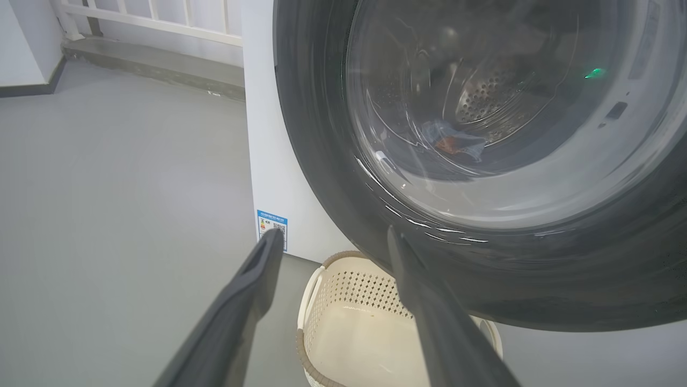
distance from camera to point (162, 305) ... 48.8 cm
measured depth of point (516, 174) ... 38.5 cm
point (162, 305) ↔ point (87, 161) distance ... 57.1 cm
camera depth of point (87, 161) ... 74.6 cm
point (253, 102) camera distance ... 39.2 cm
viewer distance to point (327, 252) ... 55.9 cm
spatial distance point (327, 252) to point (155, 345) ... 33.8 cm
